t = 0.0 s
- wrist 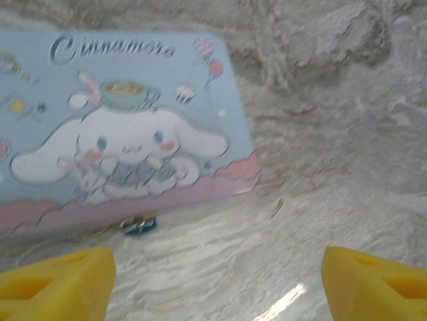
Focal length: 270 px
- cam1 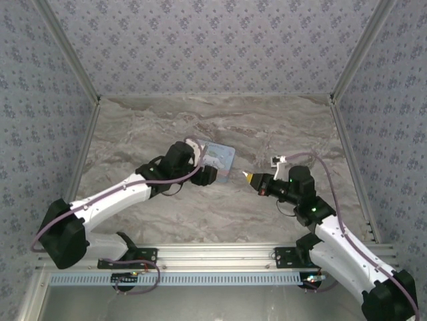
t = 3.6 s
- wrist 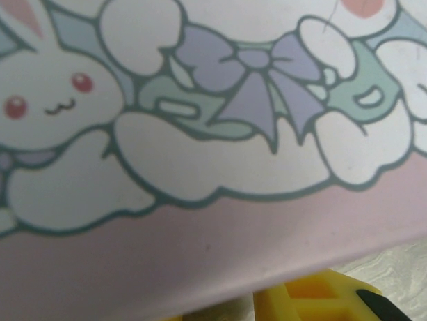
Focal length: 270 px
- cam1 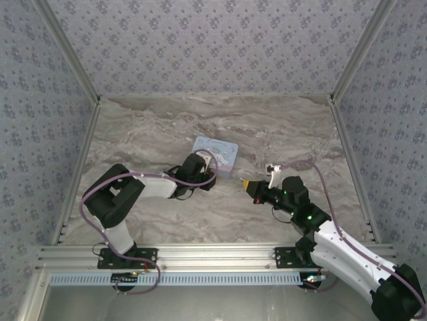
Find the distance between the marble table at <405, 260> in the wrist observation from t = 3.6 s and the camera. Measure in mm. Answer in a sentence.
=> The depth at the marble table at <405, 260> in the wrist observation from t = 3.6 s is 127 millimetres.
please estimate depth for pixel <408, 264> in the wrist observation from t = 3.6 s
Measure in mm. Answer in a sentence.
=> Pixel <408, 264> in the wrist observation from t = 3.6 s has a depth from the camera of 127 millimetres.
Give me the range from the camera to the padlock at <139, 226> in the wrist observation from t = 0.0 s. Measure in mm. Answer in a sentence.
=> Measured from the camera, the padlock at <139, 226> in the wrist observation from t = 0.0 s is 229 millimetres away.
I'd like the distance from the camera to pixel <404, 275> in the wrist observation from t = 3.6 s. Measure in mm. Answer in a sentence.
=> Pixel <404, 275> in the wrist observation from t = 3.6 s lies at roughly 125 millimetres from the camera.
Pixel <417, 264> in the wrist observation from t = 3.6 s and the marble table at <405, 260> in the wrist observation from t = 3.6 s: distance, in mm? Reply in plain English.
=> Straight-line distance, pixel <417, 264> in the wrist observation from t = 3.6 s to the marble table at <405, 260> in the wrist observation from t = 3.6 s: 7 millimetres.
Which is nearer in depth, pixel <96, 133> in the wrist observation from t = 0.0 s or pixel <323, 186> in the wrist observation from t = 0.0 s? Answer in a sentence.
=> Comparing pixel <96, 133> in the wrist observation from t = 0.0 s with pixel <323, 186> in the wrist observation from t = 0.0 s, the nearer to the camera is pixel <96, 133> in the wrist observation from t = 0.0 s.
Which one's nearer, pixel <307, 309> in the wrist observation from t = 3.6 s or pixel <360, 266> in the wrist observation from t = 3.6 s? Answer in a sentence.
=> Out of pixel <307, 309> in the wrist observation from t = 3.6 s and pixel <360, 266> in the wrist observation from t = 3.6 s, closest to the camera is pixel <307, 309> in the wrist observation from t = 3.6 s.
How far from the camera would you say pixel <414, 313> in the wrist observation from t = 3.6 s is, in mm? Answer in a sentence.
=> The estimated depth of pixel <414, 313> in the wrist observation from t = 3.6 s from the camera is 122 millimetres.
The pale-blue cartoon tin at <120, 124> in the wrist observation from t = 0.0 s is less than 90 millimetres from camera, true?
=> No
